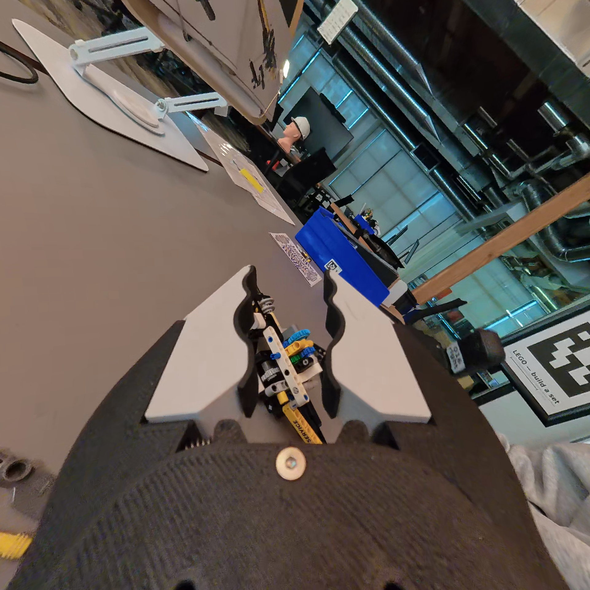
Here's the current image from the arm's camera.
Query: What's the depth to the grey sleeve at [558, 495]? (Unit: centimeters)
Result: 32.3 cm
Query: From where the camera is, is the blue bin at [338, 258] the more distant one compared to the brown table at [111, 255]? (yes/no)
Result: yes
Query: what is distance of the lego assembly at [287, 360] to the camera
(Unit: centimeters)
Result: 21.2 cm
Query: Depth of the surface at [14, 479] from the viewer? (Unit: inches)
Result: 3.6 in
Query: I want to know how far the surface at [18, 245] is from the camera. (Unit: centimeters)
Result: 14.8 cm
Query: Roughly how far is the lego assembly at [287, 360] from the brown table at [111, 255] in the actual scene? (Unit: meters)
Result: 0.163 m
